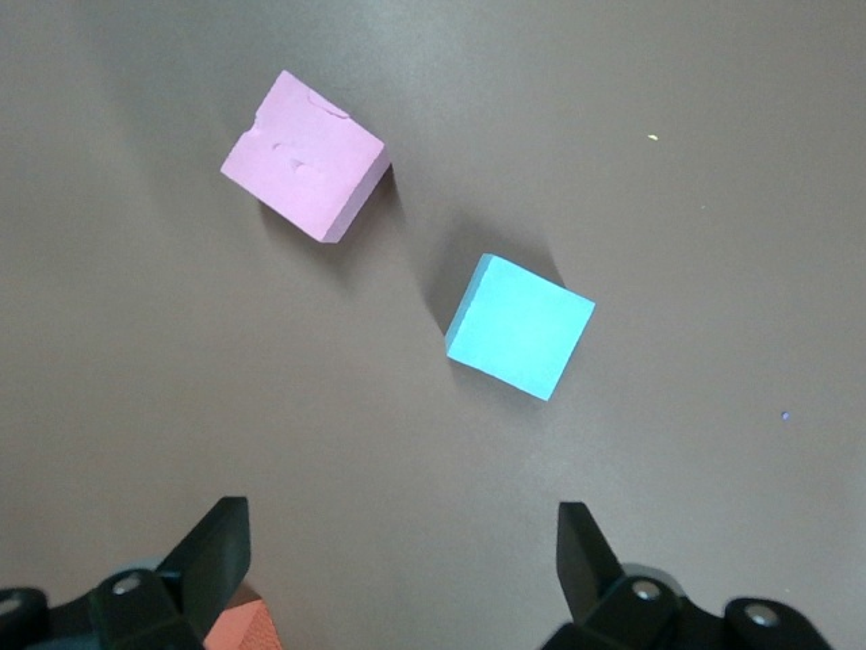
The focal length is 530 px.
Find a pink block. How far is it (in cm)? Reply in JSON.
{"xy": [307, 161], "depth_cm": 26.4}
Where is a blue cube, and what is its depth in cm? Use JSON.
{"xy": [518, 324], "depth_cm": 27.7}
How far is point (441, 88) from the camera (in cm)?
31.5
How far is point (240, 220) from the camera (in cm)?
32.6
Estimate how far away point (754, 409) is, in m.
0.35
